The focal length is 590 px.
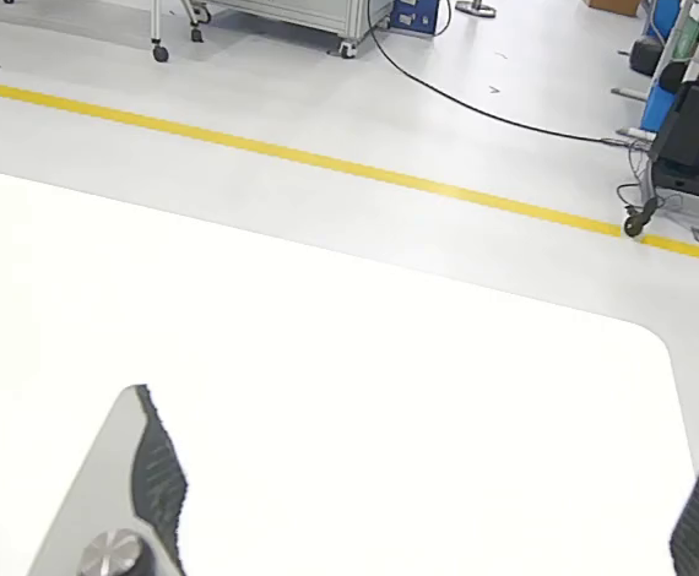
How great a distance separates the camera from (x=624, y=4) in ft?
16.377

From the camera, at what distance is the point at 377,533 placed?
310 mm

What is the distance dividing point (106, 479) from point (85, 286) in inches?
14.89

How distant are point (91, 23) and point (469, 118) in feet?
6.098

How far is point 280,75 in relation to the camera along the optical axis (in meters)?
2.767

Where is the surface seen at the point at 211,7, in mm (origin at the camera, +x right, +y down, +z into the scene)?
(-729, -1538, 3404)

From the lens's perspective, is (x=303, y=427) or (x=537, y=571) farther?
(x=303, y=427)

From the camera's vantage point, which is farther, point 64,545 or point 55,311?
point 55,311

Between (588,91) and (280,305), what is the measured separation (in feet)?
10.750

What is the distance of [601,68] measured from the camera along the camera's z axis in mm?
3595

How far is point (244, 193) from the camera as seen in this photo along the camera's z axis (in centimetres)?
196.6

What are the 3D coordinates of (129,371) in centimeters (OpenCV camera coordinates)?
(-13.8, 5.2, 38.4)

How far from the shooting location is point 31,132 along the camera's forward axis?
210.8 cm

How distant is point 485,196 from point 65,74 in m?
1.746

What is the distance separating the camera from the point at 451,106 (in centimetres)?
276.1

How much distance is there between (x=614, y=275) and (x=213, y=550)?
1.813m

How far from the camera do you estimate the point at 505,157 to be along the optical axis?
2404 millimetres

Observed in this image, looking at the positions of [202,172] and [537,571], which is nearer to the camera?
[537,571]

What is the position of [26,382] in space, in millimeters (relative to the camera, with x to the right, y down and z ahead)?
(-195, 56, 368)

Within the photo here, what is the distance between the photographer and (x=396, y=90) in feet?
9.293

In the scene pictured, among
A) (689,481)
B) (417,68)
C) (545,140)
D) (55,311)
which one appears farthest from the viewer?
(417,68)

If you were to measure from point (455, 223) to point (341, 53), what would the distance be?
1545 mm

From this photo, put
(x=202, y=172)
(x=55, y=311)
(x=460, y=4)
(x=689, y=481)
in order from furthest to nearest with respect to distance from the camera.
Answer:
(x=460, y=4), (x=202, y=172), (x=55, y=311), (x=689, y=481)
